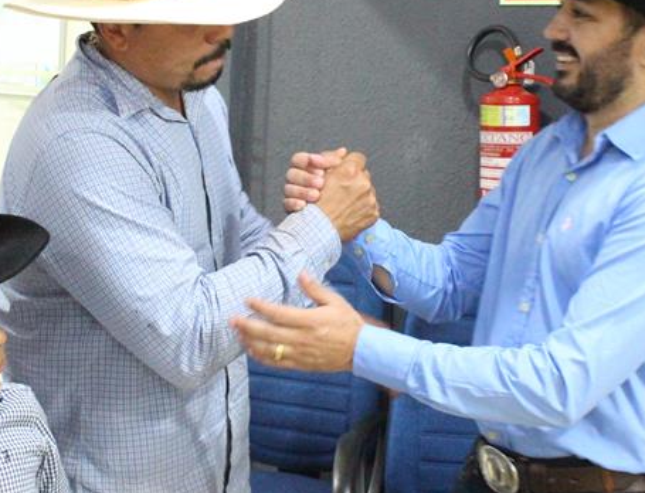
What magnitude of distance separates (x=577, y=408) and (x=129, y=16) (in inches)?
32.7

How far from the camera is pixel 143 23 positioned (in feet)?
5.59

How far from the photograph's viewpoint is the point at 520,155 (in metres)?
2.14

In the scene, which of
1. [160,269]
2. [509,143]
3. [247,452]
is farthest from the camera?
[509,143]

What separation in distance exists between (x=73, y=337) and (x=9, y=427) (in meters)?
0.16

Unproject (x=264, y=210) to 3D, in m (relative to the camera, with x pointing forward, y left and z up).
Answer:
(3.51, 0.17, 0.11)

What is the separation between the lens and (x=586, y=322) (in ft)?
5.62

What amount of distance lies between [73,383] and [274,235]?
37cm

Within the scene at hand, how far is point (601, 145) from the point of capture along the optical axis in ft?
6.17

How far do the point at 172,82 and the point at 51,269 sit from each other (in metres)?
0.34

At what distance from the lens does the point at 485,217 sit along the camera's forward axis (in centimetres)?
223

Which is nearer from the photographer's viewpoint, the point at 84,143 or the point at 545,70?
the point at 84,143

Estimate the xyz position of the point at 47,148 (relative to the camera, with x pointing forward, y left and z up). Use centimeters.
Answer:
(166, 38, 14)

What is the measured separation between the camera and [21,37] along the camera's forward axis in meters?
3.33

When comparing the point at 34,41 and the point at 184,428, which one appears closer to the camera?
the point at 184,428

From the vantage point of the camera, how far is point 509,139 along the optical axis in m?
2.94

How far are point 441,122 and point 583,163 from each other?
1.30 m

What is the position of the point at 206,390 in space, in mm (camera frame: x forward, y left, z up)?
(1855, 179, -221)

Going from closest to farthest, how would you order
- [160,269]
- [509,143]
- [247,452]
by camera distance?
[160,269]
[247,452]
[509,143]

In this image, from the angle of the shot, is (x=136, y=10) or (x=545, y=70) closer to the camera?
(x=136, y=10)

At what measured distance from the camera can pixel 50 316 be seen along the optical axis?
5.77 ft

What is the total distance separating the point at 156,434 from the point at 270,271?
1.01 ft

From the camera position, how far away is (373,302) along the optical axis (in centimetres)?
308
